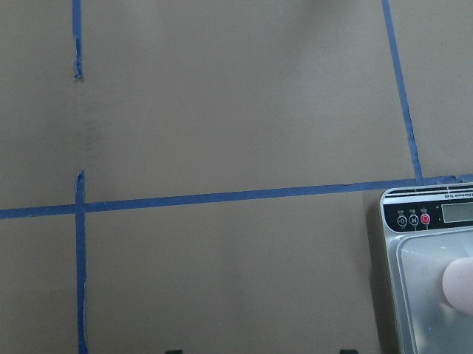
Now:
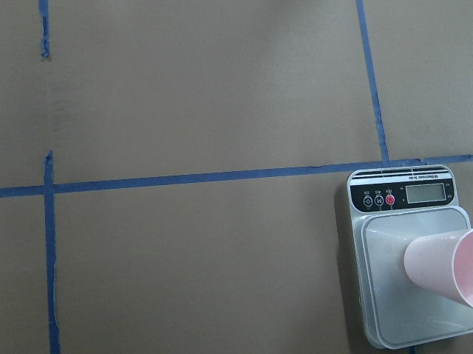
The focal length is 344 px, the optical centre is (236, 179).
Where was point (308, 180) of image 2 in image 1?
[339, 198]
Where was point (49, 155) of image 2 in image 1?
[81, 174]
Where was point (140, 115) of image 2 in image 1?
[169, 134]
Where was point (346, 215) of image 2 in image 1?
[379, 235]
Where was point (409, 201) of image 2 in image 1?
[445, 221]
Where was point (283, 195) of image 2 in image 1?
[313, 214]
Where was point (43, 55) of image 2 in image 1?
[76, 77]
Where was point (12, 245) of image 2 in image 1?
[43, 264]
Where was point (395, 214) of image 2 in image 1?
[432, 234]
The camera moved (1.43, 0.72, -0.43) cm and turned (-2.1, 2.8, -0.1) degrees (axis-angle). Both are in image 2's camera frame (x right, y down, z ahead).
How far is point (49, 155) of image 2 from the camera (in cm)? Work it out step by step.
Same point in image 1: (81, 174)
Lens distortion: small
Corrected for the turn = (81, 174) rotated by (2.1, -2.8, 0.1) degrees = (60, 161)
Disparity in x = 60 - 49 = 11 px
Pixels from centre = 60 - 236 = -176 px
Depth = (focal length * move right - pixels from centre * move ahead) / disparity = (344 * 1.43 - (-176) * (-0.43)) / 11 = (491.92 - 75.68) / 11 = 416.24 / 11 = 37.8 cm
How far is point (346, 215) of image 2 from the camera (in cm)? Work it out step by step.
Same point in image 1: (379, 235)
Lens distortion: small
Corrected for the turn = (379, 235) rotated by (2.1, -2.8, 0.1) degrees = (359, 221)
Disparity in x = 359 - 346 = 13 px
Pixels from centre = 359 - 236 = 123 px
Depth = (focal length * move right - pixels from centre * move ahead) / disparity = (344 * 1.43 - 123 * (-0.43)) / 13 = (491.92 - (-52.89)) / 13 = 544.81 / 13 = 41.9 cm
